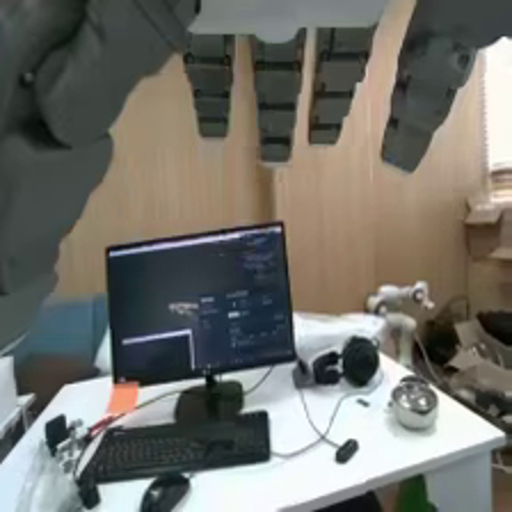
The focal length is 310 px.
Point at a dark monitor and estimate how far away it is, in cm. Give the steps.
Position in the image: (209, 305)
Edge pixels: (111, 317), (288, 293)
Apparent size = sqrt((288 - 111)^2 + (317 - 293)^2) = 179 px
Real size: about 52.9 cm
Distance = focal length * real size / apparent size = 310 * 52.9 / 179 = 91.6 cm
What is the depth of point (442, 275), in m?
2.98
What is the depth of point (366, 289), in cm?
264.7
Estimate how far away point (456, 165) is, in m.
2.99
